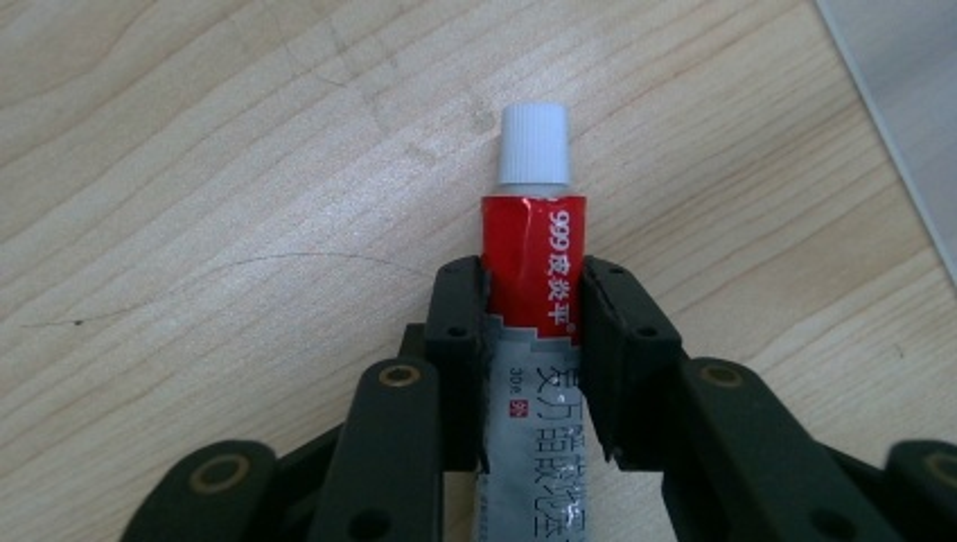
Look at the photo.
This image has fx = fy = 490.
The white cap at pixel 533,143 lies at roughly 9 centimeters from the camera.
